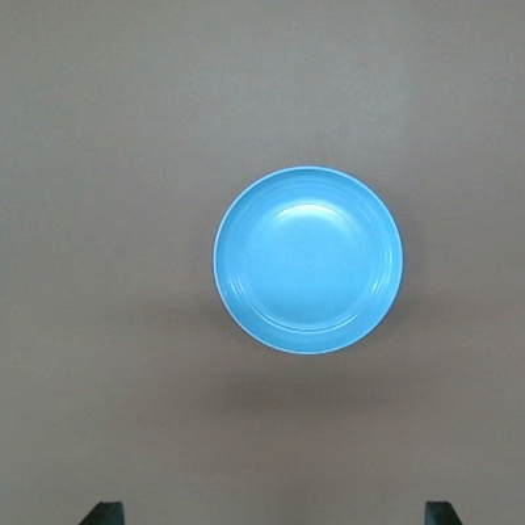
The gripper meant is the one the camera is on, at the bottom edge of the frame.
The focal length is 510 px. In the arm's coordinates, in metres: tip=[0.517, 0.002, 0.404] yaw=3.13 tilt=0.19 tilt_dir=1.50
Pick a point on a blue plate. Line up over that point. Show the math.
Blue plate: at (307, 260)
Where the gripper would land: (302, 275)
Offset right in the picture ≈ 0.006 m
Offset up in the picture ≈ 0.016 m
Picture right, in the arm's axes = (cos(yaw), sin(yaw)) = (cos(3.13), sin(3.13)) = (-1.000, 0.012)
Picture up, in the arm's axes = (-sin(yaw), cos(yaw)) = (-0.012, -1.000)
Move = offset right × picture right + offset up × picture up = 0.006 × (-1.000, 0.012) + 0.016 × (-0.012, -1.000) = (-0.006, -0.016) m
Goal = tip + move = (0.517, 0.002) + (-0.006, -0.016) = (0.511, -0.014) m
Distance to move = √((-0.006)² + (-0.016)²) = 0.017 m
Lined up already (within 0.02 m)? 0.017 < 0.02, so yes
